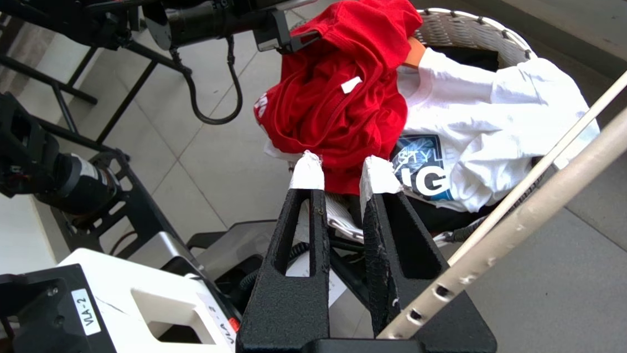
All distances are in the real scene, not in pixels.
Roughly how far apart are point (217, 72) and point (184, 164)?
32.4 cm

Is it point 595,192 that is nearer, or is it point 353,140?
point 353,140

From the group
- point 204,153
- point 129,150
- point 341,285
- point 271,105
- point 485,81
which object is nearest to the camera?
point 485,81

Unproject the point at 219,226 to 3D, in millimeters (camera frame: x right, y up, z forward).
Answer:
(-284, -150, 1092)

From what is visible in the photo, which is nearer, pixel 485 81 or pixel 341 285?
pixel 485 81

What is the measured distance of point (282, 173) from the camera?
100.5cm

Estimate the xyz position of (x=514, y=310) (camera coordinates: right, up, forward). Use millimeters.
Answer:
(384, -255, 684)

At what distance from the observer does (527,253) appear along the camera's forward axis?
697 millimetres

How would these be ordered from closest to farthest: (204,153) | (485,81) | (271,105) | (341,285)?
1. (485,81)
2. (271,105)
3. (341,285)
4. (204,153)

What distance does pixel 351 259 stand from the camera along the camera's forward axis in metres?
0.659

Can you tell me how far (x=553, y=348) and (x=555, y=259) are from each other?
160mm

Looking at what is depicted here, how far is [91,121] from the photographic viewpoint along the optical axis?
59.89 inches

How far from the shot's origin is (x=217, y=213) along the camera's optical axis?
3.626 ft

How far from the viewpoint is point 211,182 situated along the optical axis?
1134 mm

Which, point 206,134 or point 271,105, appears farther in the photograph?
point 206,134

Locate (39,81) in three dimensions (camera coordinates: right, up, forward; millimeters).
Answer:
(-1028, 355, 1347)

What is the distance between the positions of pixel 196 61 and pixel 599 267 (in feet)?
4.063

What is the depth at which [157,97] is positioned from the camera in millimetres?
1332

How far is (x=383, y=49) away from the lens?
462mm

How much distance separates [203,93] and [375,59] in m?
0.893

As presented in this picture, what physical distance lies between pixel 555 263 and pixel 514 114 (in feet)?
1.351

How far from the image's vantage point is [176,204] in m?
1.200

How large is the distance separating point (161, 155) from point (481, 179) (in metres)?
1.129
